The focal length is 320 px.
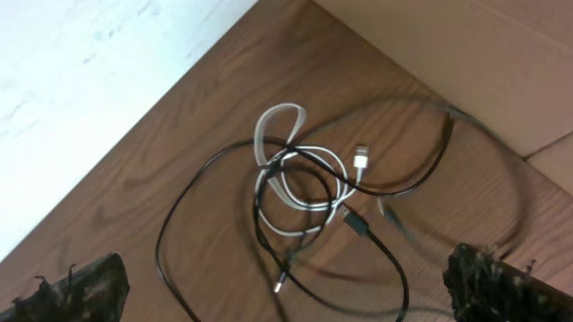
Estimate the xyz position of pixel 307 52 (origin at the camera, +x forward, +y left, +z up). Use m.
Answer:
(0.458, -0.030, 0.154)

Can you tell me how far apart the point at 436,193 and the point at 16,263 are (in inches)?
25.34

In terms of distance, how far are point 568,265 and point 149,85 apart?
1.801 feet

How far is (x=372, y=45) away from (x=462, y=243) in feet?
0.881

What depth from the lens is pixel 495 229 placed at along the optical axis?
1.130 ft

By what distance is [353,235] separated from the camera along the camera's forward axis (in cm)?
38.2

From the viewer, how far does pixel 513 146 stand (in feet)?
1.174

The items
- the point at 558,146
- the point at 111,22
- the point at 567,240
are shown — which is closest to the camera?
the point at 558,146

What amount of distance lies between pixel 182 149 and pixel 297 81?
0.196m

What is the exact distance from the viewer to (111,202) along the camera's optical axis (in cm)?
48.8

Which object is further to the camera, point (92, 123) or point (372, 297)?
point (92, 123)

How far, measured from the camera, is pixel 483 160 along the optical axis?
0.364m

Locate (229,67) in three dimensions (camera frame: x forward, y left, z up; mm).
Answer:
(489, 87, 142)

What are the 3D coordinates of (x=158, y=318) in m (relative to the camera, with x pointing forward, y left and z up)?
(0.422, 0.171, -0.211)

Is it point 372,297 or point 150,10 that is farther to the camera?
point 150,10

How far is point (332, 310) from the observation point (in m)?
0.367

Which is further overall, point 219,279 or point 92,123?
point 92,123

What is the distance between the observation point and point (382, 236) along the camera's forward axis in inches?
14.68

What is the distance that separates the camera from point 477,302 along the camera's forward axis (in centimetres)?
8.3

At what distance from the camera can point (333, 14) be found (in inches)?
18.12

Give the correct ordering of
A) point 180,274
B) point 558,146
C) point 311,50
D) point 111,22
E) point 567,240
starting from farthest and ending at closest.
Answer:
point 311,50 > point 180,274 > point 111,22 > point 567,240 > point 558,146

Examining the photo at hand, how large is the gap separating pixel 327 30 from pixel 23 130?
420 mm

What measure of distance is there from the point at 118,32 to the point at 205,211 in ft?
0.825
